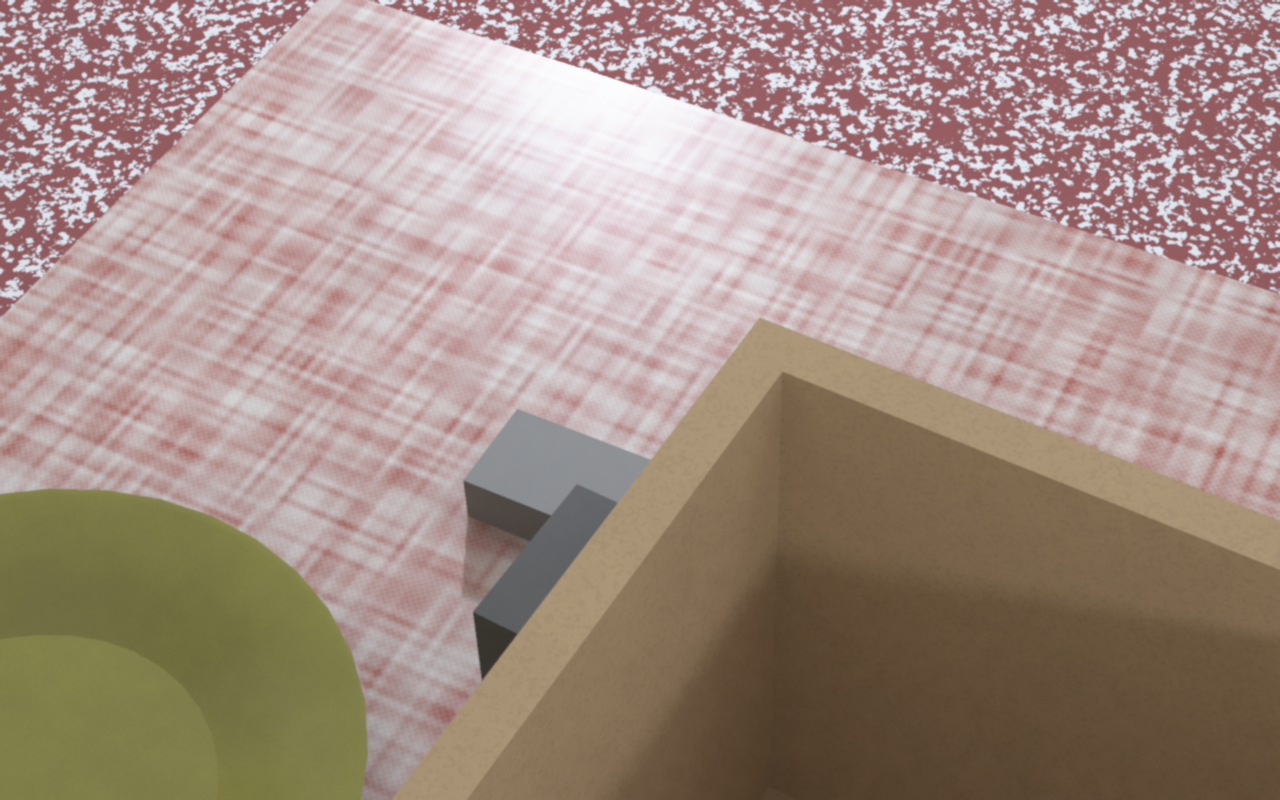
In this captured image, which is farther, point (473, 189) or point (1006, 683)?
point (473, 189)

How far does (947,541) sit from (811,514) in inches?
1.41

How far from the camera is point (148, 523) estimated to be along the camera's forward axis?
0.675 metres

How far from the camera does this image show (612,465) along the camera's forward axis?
686mm

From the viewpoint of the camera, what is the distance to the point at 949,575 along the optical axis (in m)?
0.518

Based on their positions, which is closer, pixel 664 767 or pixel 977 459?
pixel 977 459

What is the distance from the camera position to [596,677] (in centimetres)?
46.7

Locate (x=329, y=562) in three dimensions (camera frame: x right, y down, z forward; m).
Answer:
(-0.094, 0.049, 0.685)

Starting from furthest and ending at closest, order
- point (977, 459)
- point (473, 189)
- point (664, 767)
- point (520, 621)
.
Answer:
point (473, 189) > point (520, 621) > point (664, 767) > point (977, 459)

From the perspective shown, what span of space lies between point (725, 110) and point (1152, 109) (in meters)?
0.389

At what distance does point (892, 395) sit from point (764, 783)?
16.4 centimetres

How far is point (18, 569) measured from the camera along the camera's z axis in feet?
2.202

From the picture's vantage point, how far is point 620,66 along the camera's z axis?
212.0 centimetres

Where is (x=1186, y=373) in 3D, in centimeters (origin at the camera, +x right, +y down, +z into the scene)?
(17.7, -0.9, 72.9)

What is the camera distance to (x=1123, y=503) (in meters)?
0.473

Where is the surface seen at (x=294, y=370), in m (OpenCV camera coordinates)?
(-0.113, -0.010, 0.740)

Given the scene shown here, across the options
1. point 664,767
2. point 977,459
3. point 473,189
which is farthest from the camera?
point 473,189

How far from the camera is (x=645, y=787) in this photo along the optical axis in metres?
0.524

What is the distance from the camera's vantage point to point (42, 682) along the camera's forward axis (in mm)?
652

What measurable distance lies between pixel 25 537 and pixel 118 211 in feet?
0.527

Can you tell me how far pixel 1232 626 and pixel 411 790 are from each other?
0.178 m

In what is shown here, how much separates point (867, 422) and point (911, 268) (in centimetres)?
27.6

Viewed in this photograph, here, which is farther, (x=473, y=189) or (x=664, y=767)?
(x=473, y=189)
